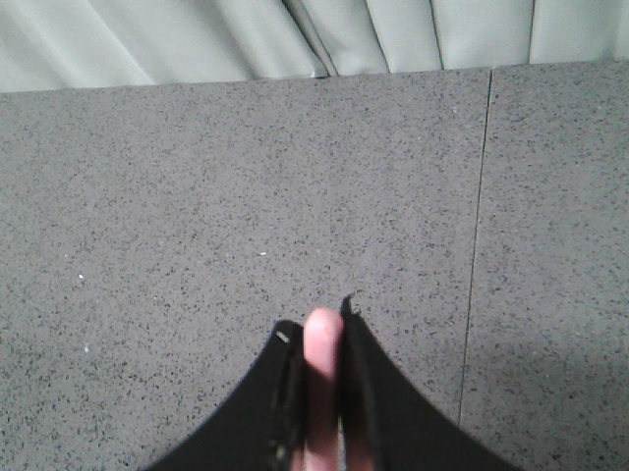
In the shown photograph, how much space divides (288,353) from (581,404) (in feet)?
0.780

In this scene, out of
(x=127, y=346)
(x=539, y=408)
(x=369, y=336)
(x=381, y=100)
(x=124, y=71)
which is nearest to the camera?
(x=369, y=336)

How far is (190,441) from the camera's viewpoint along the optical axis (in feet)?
0.224

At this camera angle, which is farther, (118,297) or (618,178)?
(118,297)

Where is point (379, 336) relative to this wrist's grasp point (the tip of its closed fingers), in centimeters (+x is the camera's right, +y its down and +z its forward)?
(4.1, 4.1, 19.8)

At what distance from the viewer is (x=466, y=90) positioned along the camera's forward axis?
0.412m

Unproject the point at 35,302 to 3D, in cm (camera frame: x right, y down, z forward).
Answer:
(-23.1, 6.6, 40.9)

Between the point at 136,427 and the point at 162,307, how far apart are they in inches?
3.38

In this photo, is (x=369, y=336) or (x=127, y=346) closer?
(x=369, y=336)

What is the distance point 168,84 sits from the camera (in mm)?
533

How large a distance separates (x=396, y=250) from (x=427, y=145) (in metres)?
0.100

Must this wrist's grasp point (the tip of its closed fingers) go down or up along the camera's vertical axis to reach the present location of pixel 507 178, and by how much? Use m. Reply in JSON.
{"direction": "up", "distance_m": 0.066}

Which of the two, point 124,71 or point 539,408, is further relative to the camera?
point 124,71

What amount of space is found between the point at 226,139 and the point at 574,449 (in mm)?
360

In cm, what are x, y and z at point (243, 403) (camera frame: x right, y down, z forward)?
(-1.1, 2.9, 7.8)

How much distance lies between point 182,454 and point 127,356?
32.2 centimetres

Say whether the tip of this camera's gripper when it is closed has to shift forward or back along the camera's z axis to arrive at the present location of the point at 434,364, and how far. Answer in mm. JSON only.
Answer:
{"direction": "forward", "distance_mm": 179}

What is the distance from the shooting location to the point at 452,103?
409 millimetres

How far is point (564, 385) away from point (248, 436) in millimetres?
258

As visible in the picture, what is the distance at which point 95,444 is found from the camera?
32.5cm

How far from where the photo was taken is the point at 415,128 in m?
0.405

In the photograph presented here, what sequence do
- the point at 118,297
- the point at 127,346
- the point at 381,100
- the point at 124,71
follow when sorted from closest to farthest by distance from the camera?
the point at 127,346
the point at 118,297
the point at 381,100
the point at 124,71

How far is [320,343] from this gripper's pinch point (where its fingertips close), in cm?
1.9

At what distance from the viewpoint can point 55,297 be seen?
406 millimetres

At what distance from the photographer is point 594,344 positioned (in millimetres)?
278

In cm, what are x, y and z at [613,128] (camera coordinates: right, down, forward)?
(21.9, -7.0, 35.4)

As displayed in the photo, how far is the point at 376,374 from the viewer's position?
8.6cm
